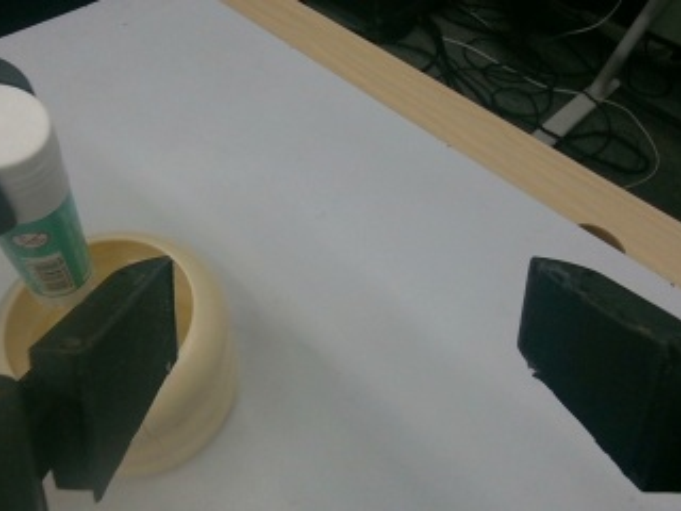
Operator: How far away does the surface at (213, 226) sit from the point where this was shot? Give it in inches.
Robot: 13.4
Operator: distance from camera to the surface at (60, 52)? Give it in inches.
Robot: 17.0
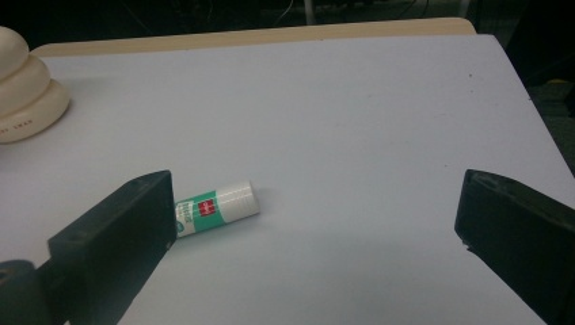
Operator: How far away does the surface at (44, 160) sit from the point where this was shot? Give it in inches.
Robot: 12.1
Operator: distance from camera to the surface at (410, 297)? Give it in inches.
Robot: 6.5
